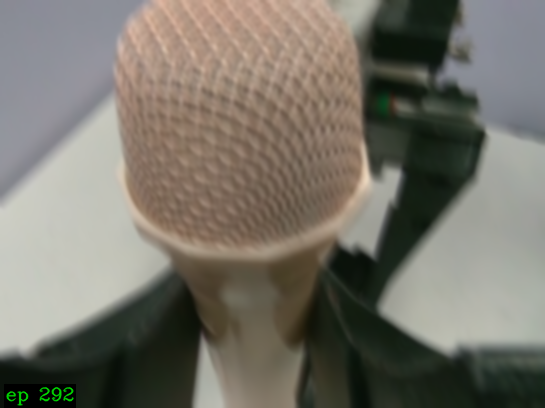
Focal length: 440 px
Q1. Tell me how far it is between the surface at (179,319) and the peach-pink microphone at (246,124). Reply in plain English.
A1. In the real scene, the surface at (179,319) and the peach-pink microphone at (246,124) are separated by 60 mm, point to point.

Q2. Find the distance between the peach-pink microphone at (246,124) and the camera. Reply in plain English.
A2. The picture puts the peach-pink microphone at (246,124) at a depth of 60 mm.

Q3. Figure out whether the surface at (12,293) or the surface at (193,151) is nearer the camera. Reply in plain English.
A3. Between the surface at (193,151) and the surface at (12,293), the one that comes first in depth is the surface at (193,151).

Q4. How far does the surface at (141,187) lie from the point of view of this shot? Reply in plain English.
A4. Along the camera's viewing axis, the surface at (141,187) is 70 mm out.

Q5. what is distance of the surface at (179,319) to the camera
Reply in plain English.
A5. The surface at (179,319) has a depth from the camera of 102 mm.

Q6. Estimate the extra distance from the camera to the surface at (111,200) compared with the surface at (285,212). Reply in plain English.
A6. The surface at (111,200) is more remote from the camera than the surface at (285,212) by 515 mm.

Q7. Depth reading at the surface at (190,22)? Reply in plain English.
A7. The surface at (190,22) has a depth from the camera of 64 mm.

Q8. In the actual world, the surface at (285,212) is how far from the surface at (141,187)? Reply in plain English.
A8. The Euclidean distance from the surface at (285,212) to the surface at (141,187) measures 24 mm.

